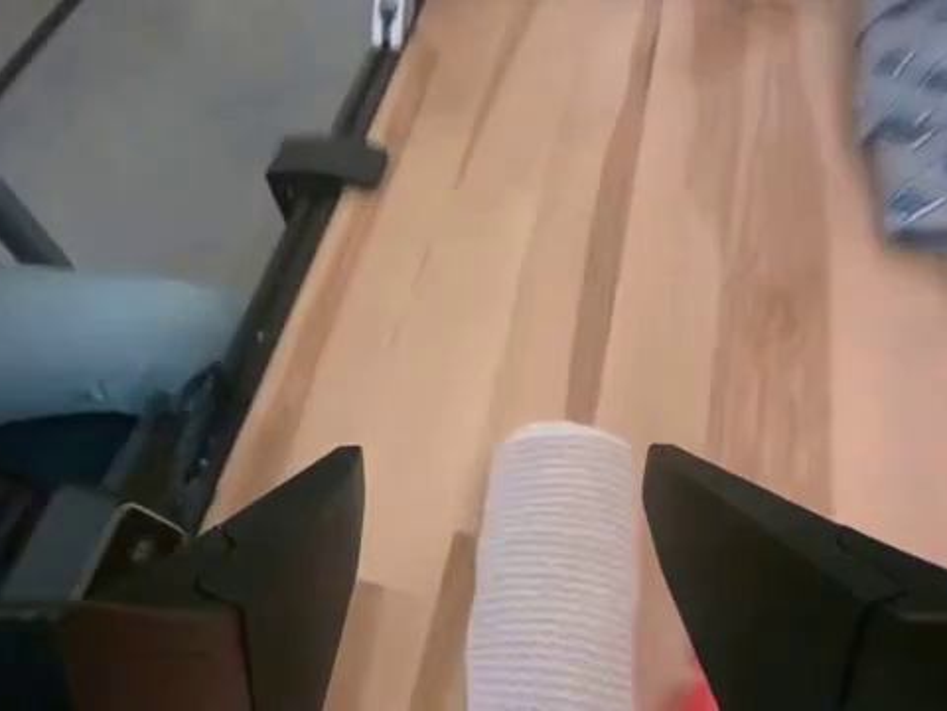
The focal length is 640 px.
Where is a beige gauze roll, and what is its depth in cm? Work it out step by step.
Pixel: (557, 563)
Edge pixels: (476, 565), (634, 565)
Size in pixels = 634 - 476 = 158 px
Actual size ≈ 5.2 cm
Depth = focal length × actual size / size in pixels = 640 × 5.2 / 158 = 21.1 cm
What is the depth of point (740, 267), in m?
0.29
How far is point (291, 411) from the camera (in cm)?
27.6
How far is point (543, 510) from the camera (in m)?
0.21
